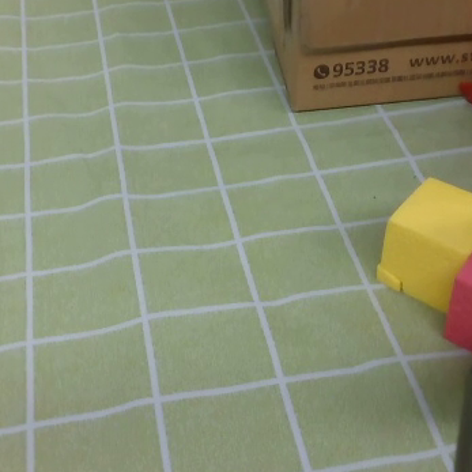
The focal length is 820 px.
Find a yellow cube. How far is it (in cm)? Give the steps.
Location: (441, 223)
Edge pixels: (402, 290), (464, 190)
Apparent size = sqrt((464 - 402)**2 + (290 - 190)**2) = 118 px
Real size ~ 4.9 cm
Depth = focal length * real size / apparent size = 820 * 4.9 / 118 = 34.1 cm
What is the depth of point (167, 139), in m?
0.45
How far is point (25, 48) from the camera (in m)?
0.53
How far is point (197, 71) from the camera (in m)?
0.50
